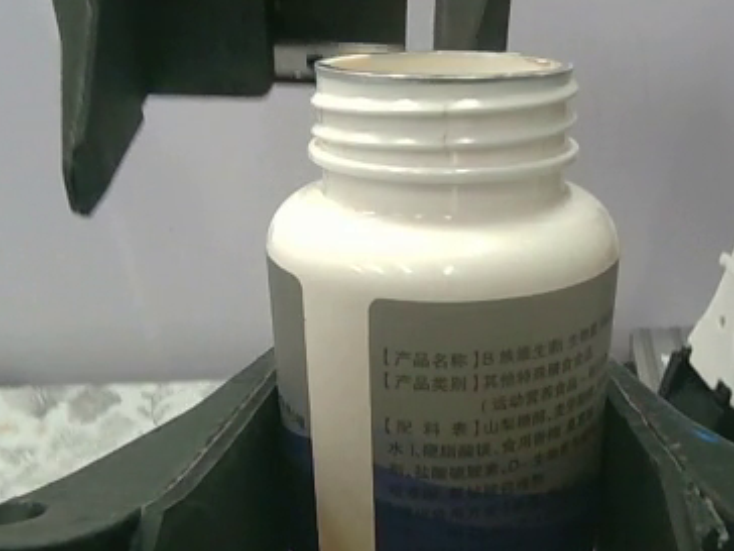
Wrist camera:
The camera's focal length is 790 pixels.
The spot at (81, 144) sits 19.9 centimeters from the camera.
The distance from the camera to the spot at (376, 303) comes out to 9.6 centimeters.
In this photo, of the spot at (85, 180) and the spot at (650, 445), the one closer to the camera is the spot at (650, 445).
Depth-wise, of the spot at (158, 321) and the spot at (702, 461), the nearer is the spot at (702, 461).
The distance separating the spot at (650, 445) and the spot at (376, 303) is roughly 3.7 centimeters.
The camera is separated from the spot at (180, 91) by 26.1 centimeters.
